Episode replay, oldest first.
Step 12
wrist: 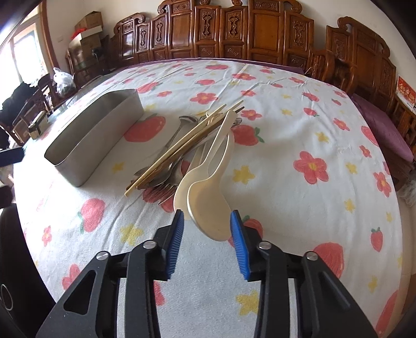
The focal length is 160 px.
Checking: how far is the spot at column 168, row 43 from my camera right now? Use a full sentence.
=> The camera is separated from the spot at column 168, row 43 by 1039mm.
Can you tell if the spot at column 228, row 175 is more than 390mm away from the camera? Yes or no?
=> No
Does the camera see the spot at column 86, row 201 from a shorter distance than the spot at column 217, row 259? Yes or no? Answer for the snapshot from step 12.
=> No
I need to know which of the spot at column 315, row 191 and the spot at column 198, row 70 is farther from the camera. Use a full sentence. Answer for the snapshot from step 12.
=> When the spot at column 315, row 191 and the spot at column 198, row 70 are compared by camera distance, the farther is the spot at column 198, row 70.
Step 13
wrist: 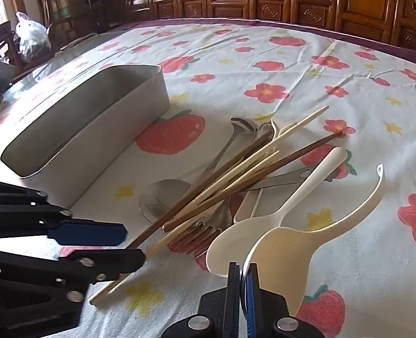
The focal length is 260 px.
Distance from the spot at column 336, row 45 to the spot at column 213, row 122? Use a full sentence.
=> The 3D distance between the spot at column 213, row 122 and the spot at column 336, row 45 comes to 392mm.
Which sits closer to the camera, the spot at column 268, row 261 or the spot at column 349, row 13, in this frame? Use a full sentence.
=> Between the spot at column 268, row 261 and the spot at column 349, row 13, the lens is nearest to the spot at column 268, row 261.
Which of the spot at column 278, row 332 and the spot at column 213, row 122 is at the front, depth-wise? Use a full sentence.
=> Looking at the spot at column 278, row 332 and the spot at column 213, row 122, the camera sits closer to the spot at column 278, row 332.
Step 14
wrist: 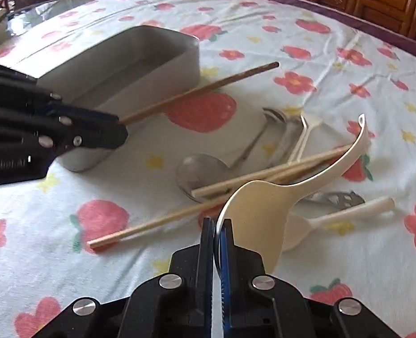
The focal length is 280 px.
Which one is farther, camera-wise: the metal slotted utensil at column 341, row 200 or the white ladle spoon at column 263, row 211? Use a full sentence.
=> Between the metal slotted utensil at column 341, row 200 and the white ladle spoon at column 263, row 211, the greater distance from the camera belongs to the metal slotted utensil.
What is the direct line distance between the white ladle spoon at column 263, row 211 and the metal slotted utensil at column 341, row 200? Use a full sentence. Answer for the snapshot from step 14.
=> Measured in 3D, the distance from the white ladle spoon at column 263, row 211 to the metal slotted utensil at column 341, row 200 is 114mm.
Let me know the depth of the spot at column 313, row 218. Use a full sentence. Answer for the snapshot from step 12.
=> The camera is separated from the spot at column 313, row 218 by 140mm.
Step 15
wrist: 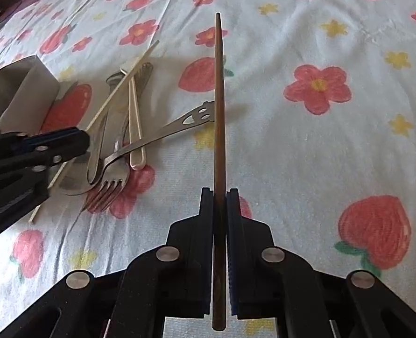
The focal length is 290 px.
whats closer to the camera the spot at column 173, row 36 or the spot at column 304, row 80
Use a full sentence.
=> In the comparison between the spot at column 173, row 36 and the spot at column 304, row 80, the closer to the camera is the spot at column 304, row 80.
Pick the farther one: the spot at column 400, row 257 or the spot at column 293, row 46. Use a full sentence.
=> Between the spot at column 400, row 257 and the spot at column 293, row 46, the greater distance from the camera belongs to the spot at column 293, row 46.
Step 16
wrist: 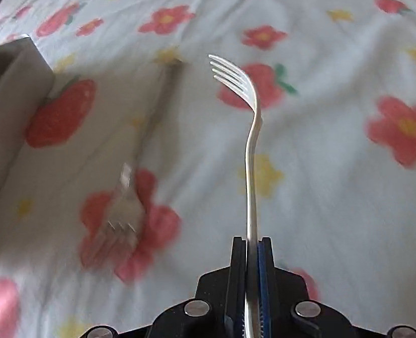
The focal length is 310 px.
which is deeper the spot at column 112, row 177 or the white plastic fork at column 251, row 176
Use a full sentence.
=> Depth comparison of the spot at column 112, row 177 and the white plastic fork at column 251, row 176: the farther is the spot at column 112, row 177.
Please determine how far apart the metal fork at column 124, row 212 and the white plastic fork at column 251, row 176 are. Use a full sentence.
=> The 3D distance between the metal fork at column 124, row 212 and the white plastic fork at column 251, row 176 comes to 76mm.
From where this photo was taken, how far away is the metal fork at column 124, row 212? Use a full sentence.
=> The camera depth at the metal fork at column 124, row 212 is 177mm.
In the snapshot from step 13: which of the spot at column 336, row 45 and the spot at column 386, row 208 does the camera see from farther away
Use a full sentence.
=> Of the spot at column 336, row 45 and the spot at column 386, row 208, the one sitting further away is the spot at column 336, row 45.
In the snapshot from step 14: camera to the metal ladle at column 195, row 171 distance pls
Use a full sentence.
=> The distance from the camera to the metal ladle at column 195, row 171 is 242mm.
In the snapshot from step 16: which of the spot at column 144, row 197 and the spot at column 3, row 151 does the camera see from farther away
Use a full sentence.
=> For the spot at column 144, row 197 versus the spot at column 3, row 151, the deeper object is the spot at column 3, row 151.
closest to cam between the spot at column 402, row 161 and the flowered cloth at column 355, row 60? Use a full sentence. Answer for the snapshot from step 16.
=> Between the spot at column 402, row 161 and the flowered cloth at column 355, row 60, the one more in the foreground is the spot at column 402, row 161.
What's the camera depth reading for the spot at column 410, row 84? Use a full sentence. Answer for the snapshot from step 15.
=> The camera is separated from the spot at column 410, row 84 by 188mm.
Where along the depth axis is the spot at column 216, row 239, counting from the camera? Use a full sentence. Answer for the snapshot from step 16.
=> The depth of the spot at column 216, row 239 is 157mm.
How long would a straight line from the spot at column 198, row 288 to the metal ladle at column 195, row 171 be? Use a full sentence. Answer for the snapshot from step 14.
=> Measured point to point, the spot at column 198, row 288 and the metal ladle at column 195, row 171 are 164mm apart.
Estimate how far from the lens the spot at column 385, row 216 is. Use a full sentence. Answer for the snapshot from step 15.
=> The range from the camera to the spot at column 385, row 216 is 155mm.
